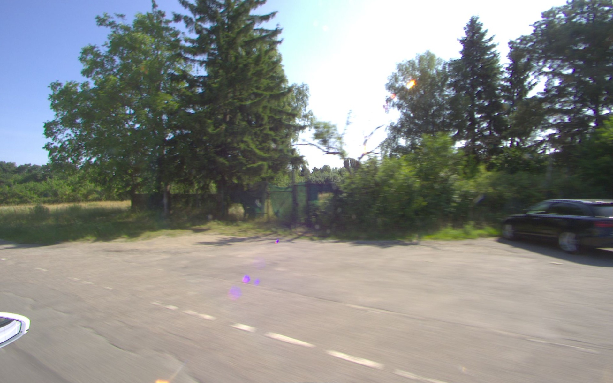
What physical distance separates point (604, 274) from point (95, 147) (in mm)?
20078

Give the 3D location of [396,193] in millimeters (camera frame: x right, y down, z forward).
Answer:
(3739, -150, 13057)

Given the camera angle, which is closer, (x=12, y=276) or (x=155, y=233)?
(x=12, y=276)

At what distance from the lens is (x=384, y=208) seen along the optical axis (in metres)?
13.1

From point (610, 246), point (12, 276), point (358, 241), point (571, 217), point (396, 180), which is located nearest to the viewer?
point (12, 276)

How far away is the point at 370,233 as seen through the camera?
40.9 ft

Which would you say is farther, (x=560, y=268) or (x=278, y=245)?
(x=278, y=245)

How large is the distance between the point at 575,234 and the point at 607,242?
71cm

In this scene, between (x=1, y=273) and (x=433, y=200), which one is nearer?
(x=1, y=273)

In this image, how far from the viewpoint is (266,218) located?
16610 mm

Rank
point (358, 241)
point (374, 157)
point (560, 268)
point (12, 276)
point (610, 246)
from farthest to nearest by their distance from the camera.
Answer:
point (374, 157)
point (358, 241)
point (610, 246)
point (560, 268)
point (12, 276)

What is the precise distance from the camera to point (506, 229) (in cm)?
1177

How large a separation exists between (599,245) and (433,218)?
5.50 metres

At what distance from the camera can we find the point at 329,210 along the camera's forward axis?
14011 millimetres

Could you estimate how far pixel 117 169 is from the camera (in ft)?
59.4

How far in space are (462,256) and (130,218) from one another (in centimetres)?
1744

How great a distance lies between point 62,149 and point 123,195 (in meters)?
5.67

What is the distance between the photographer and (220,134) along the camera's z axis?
1541 centimetres

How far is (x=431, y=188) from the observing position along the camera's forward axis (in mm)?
13219

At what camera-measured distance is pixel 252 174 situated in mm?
15683

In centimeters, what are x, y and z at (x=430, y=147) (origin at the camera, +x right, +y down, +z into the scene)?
(523, -203, 1322)

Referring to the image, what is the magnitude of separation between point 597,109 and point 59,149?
33741mm

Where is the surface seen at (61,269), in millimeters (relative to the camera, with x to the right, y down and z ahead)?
(-5717, 1615, 7292)
